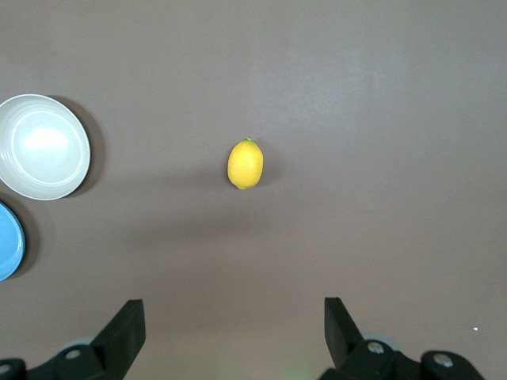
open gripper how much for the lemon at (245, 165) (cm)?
6.0 cm
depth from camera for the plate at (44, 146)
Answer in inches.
23.2 in
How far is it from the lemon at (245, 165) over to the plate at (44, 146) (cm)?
40.1 cm
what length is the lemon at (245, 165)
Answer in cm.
9.0 cm
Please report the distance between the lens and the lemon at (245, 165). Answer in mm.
521 mm
